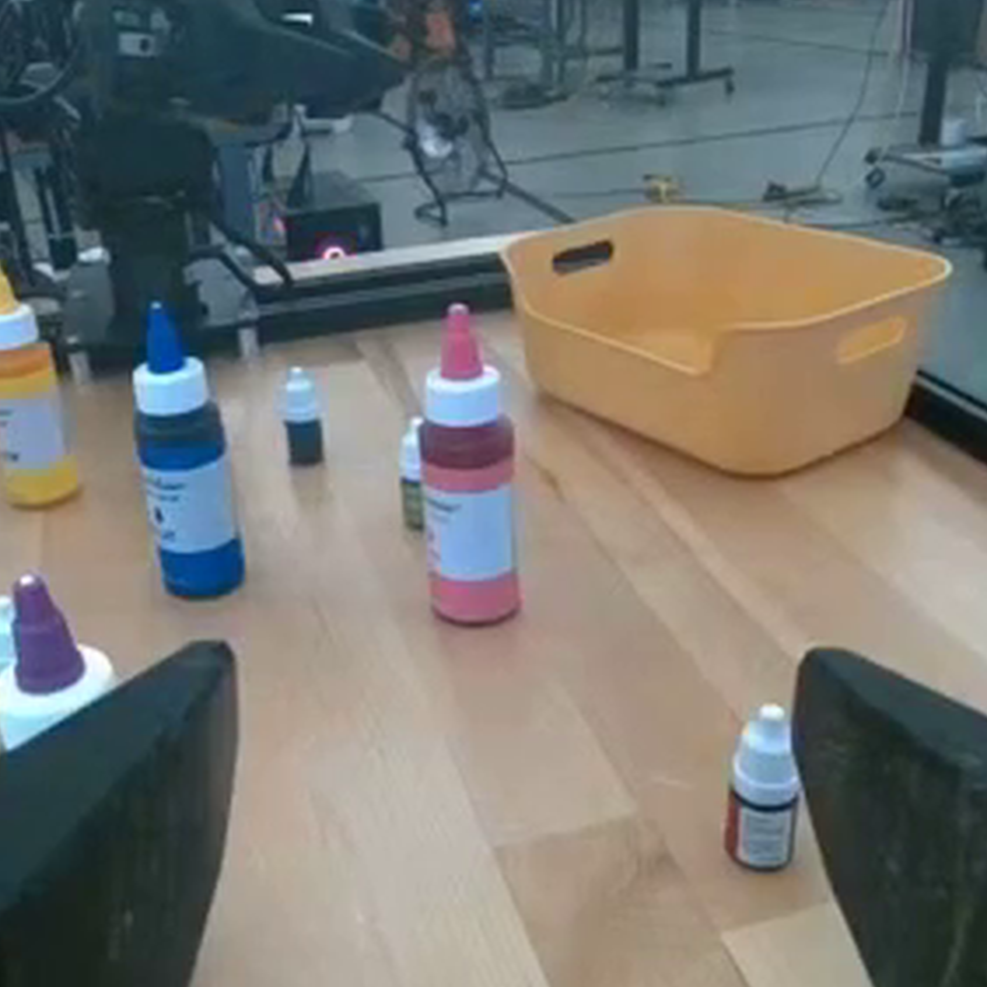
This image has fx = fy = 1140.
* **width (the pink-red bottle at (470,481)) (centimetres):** 3.2
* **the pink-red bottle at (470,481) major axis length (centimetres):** 11.5
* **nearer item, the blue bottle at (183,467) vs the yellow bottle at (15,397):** blue bottle
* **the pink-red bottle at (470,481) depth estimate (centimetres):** 40.0
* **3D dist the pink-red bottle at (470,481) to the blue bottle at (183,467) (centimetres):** 11.2
